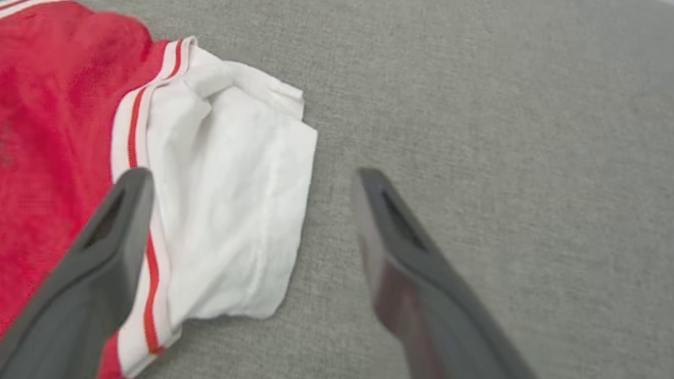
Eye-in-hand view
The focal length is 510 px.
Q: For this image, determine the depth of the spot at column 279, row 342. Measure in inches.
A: ~7.4 in
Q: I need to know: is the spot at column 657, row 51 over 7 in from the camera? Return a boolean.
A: true
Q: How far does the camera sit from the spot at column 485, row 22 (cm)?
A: ~32.3 cm
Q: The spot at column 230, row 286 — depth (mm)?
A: ~175 mm
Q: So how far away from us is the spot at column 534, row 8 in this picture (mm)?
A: ~349 mm
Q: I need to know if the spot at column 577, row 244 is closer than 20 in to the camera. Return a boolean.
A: true
